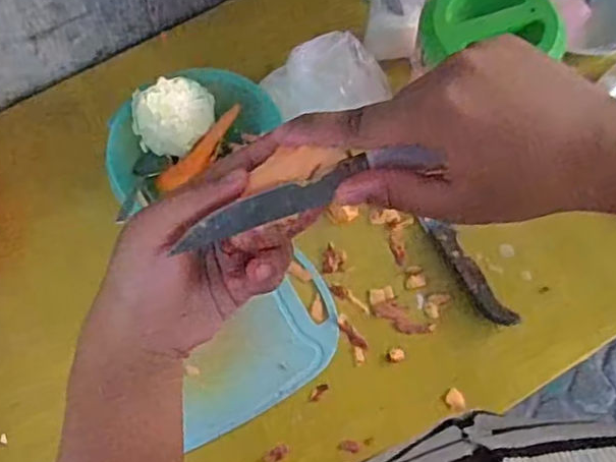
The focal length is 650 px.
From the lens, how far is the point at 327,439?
2.083 ft

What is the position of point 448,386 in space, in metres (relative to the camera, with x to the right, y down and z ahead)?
(0.140, 0.158, 0.658)

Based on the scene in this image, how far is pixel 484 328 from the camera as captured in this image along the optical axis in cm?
67.5

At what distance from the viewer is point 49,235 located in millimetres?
690

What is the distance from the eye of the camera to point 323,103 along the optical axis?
2.267 feet

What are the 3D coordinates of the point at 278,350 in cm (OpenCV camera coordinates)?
(-3.2, 12.5, 66.7)

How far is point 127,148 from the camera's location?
706 mm

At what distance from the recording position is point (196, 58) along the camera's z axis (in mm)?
829

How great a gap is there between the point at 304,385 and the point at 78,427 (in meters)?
0.346

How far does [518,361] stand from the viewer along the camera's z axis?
666mm

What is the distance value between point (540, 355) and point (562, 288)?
0.074 metres

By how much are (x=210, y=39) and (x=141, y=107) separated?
0.190 m

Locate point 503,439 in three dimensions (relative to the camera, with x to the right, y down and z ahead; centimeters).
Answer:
(8.6, 9.3, 29.0)

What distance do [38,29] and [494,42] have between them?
0.595 meters

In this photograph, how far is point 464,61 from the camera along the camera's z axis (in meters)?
0.295

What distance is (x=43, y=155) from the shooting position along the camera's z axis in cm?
73.4
